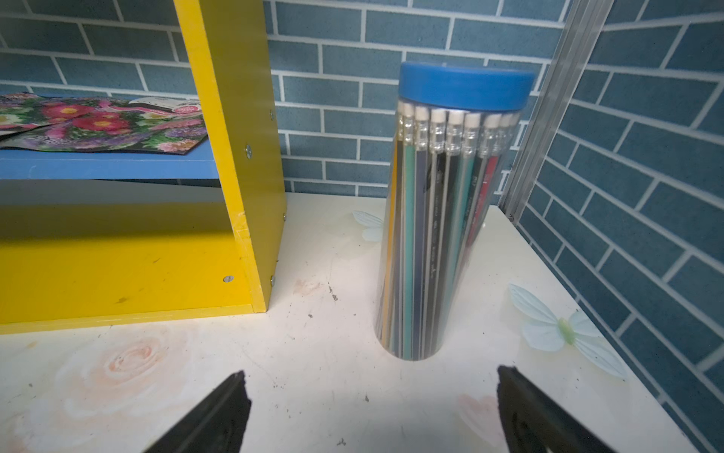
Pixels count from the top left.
For a straight-on approach to the blue lid, what lateral and vertical repositioning does the gripper need first, in inches? Round it. Return JSON. Count right and up as positive.
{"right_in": 2, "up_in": 4}

Tool tip moves 1.1 inches along its heading. Still short of the blue lid afterwards? Return JSON.
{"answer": true}

